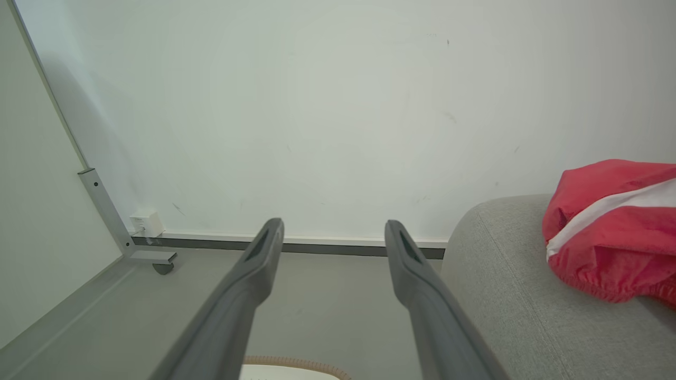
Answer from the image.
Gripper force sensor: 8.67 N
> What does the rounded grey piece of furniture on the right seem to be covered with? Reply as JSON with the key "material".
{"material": "fabric"}
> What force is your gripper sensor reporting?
My gripper force sensor is reporting 8.67 N.
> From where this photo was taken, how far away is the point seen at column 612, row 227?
20.0 centimetres.
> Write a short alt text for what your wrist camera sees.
A robot gripper faces a scuffed white wall in a room with a grey floor and some furniture at the sides.
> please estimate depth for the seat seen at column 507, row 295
30.0 centimetres.
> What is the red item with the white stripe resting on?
A grey upholstered surface
